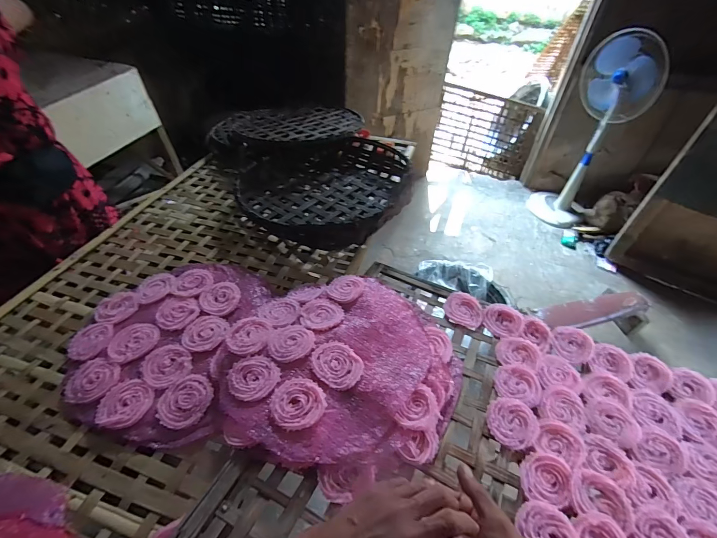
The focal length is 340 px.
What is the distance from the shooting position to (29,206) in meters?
1.001

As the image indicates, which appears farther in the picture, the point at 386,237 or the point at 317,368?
the point at 386,237

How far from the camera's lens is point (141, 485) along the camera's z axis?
46.4cm

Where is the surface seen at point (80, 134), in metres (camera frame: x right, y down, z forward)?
(-0.969, -0.469, 1.195)

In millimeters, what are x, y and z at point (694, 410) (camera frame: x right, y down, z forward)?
(534, 225, 546)

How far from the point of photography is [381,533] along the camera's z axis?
0.297 meters

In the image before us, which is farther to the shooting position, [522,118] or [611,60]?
[522,118]

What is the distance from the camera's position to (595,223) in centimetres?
207.1

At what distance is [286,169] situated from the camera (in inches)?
37.83

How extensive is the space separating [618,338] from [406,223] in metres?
1.217

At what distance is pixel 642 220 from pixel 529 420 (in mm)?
1772

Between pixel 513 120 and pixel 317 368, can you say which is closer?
pixel 317 368

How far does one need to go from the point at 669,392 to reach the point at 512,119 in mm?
2128

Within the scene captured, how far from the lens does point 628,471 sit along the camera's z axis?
0.475m

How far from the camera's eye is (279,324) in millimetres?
597

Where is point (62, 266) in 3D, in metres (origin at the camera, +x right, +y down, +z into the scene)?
(-0.619, -0.005, 0.718)

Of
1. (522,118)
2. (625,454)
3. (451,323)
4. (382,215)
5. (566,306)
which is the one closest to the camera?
(625,454)

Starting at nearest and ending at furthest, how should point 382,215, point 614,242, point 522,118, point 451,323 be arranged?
point 451,323 → point 382,215 → point 614,242 → point 522,118

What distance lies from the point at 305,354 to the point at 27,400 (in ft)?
1.458

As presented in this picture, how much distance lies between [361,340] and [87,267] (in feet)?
2.028

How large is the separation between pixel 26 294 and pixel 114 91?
100.0cm

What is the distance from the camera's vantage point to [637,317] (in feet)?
5.190

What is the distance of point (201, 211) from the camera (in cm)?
86.7
